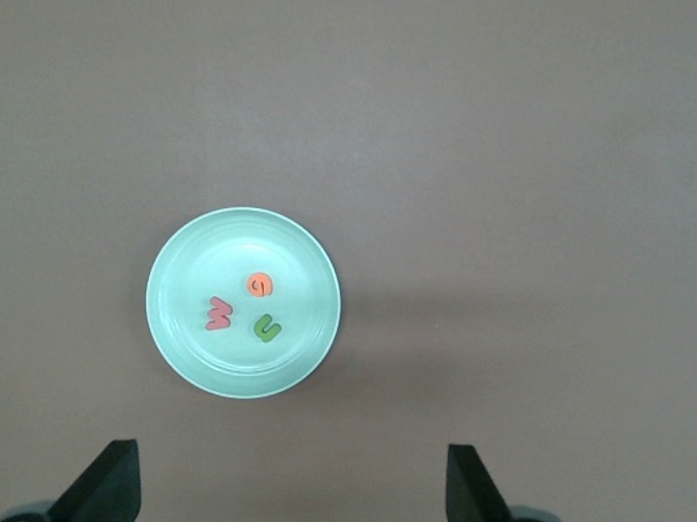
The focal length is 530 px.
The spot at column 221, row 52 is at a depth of 53.1 cm.
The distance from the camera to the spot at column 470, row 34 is 53.8 cm.
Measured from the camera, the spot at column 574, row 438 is 57.7 cm away.
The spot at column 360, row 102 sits 54.1 cm from the camera.
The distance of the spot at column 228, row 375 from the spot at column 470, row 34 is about 43.3 cm.
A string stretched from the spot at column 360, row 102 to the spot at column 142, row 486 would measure 48.0 cm.
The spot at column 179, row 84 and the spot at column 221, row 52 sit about 5.4 cm from each other.
